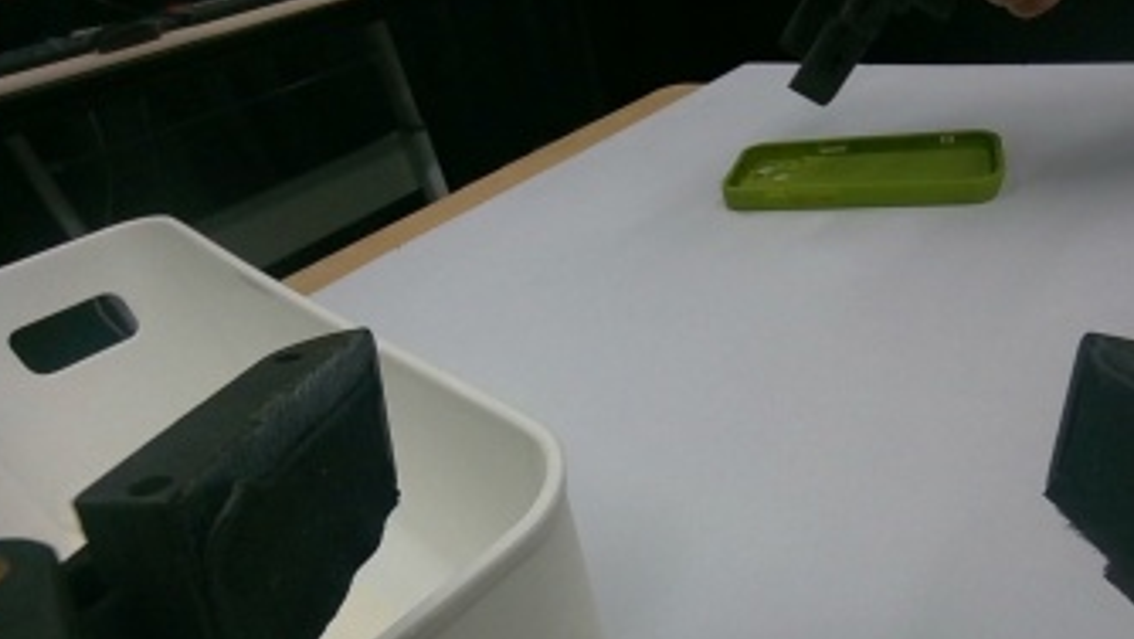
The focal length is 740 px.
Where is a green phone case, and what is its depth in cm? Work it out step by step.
Pixel: (904, 168)
Edges: (723, 178), (1001, 164)
Size in the image = sqrt((1001 - 723)^2 + (178 - 164)^2) = 278 px
Actual size: about 15.8 cm
Distance = focal length * actual size / size in the image = 740 * 15.8 / 278 = 42.1 cm
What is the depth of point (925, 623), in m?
0.200
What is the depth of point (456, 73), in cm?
229.5
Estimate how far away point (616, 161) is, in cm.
54.3
